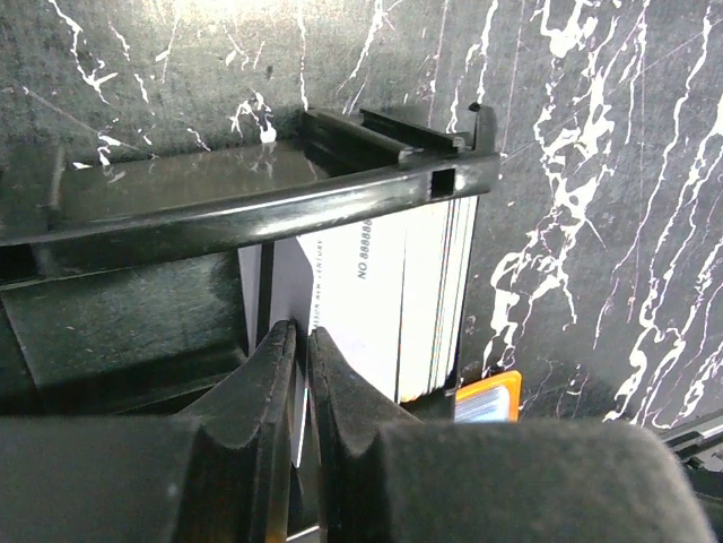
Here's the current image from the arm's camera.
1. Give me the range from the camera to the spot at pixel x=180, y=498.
About 32 millimeters.
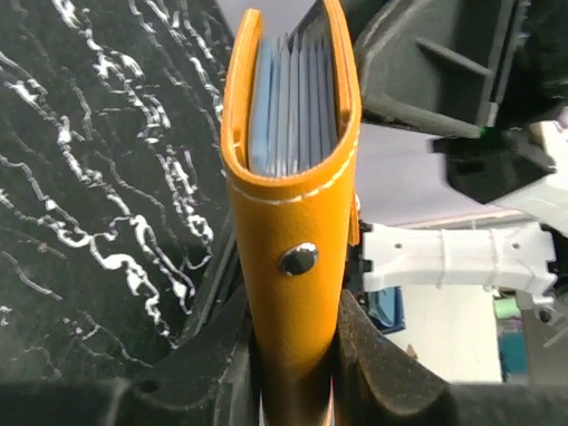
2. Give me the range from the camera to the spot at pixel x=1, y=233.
About 314 millimeters.
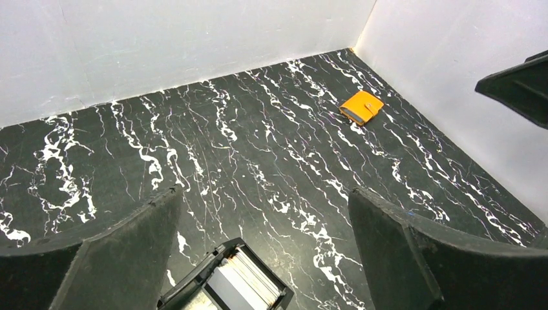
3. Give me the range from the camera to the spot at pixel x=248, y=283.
About 390 millimeters.
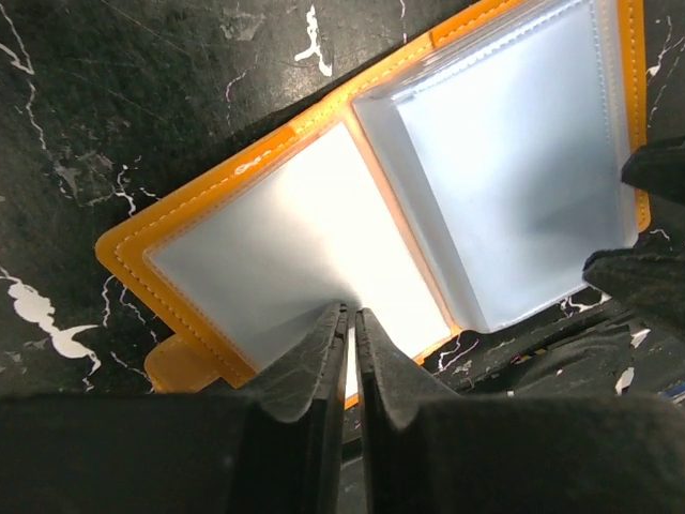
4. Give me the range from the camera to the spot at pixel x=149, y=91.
About 109 millimeters.
